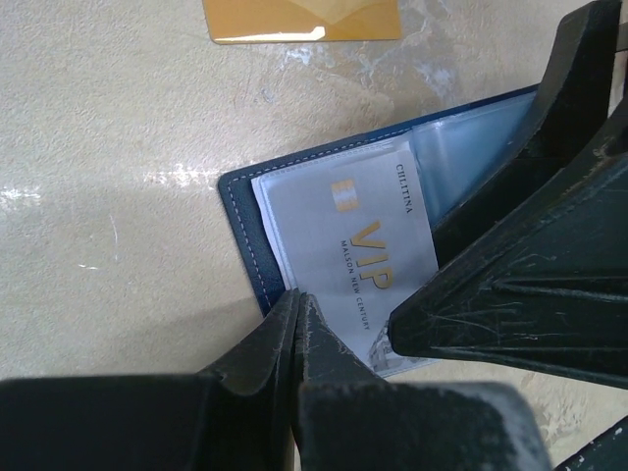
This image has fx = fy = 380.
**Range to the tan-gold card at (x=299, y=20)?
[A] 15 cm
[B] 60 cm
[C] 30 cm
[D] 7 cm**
[A]

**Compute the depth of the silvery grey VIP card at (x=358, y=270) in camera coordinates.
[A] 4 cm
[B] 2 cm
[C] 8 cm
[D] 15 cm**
[D]

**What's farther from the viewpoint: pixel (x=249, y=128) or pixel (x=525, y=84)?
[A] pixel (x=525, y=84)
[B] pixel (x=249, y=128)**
[A]

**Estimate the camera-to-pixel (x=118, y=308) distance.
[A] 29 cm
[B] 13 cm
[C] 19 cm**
[B]

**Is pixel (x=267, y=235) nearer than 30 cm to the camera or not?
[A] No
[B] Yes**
[B]

